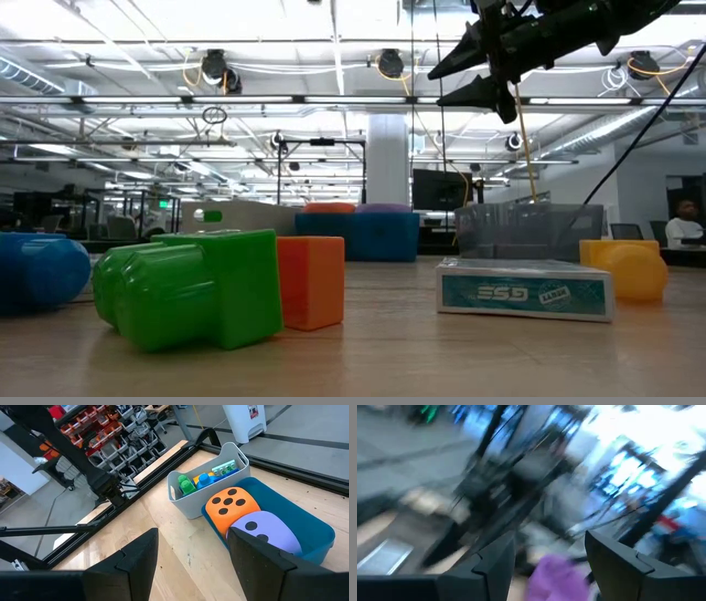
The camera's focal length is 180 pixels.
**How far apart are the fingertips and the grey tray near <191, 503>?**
about 11.7 inches

